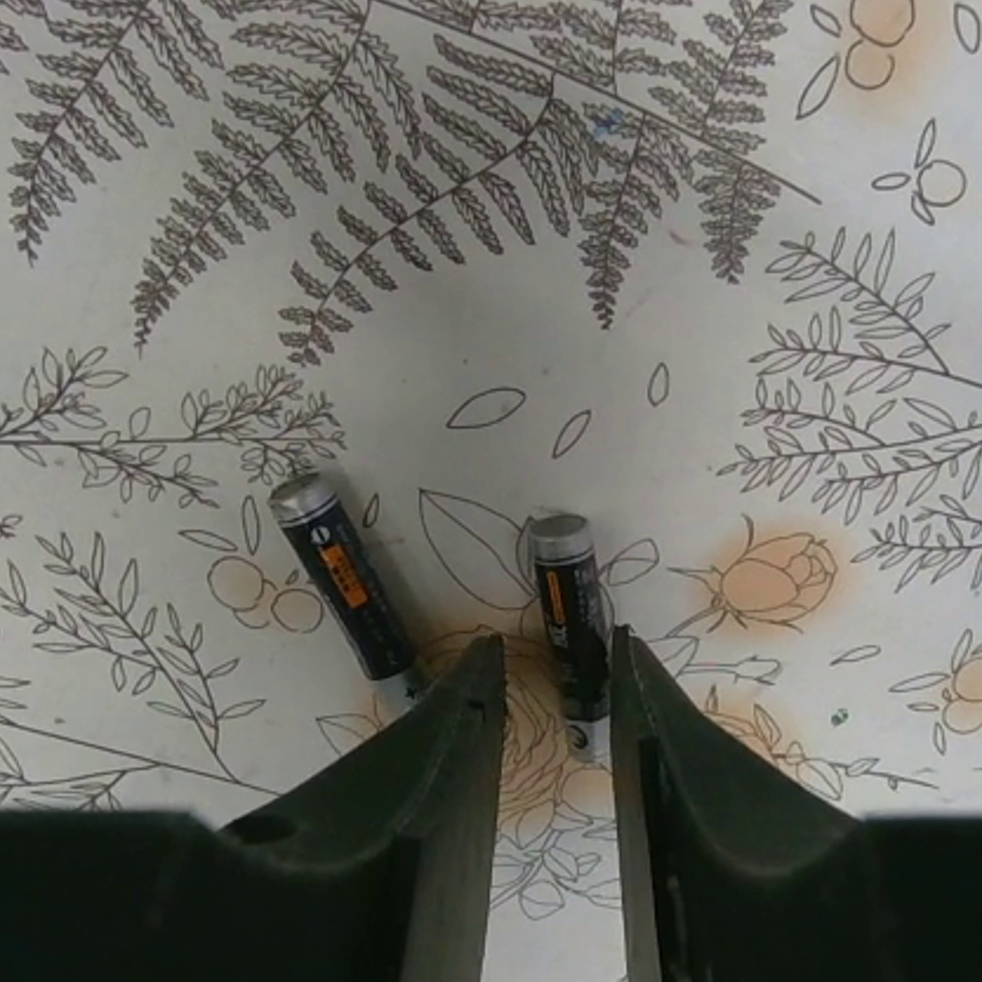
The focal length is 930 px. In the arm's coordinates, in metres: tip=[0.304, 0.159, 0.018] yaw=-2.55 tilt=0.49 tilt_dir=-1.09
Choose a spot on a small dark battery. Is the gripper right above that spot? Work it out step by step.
Small dark battery: at (561, 549)
Spot straight below the gripper: (557, 653)
Offset right in the picture ≈ 0.001 m
Offset up in the picture ≈ 0.019 m
Picture right, in the arm's axes = (cos(yaw), sin(yaw)) = (cos(-2.55), sin(-2.55)) = (-0.830, -0.558)
Picture up, in the arm's axes = (-sin(yaw), cos(yaw)) = (0.558, -0.830)
Move = offset right × picture right + offset up × picture up = 0.001 × (-0.830, -0.558) + 0.019 × (0.558, -0.830) = (0.010, -0.016) m
Target = tip + move = (0.304, 0.159) + (0.010, -0.016) = (0.314, 0.143) m
Distance to move = √(0.010² + (-0.016)²) = 0.019 m
Lined up (within 0.02 m)? 0.019 < 0.02, so yes
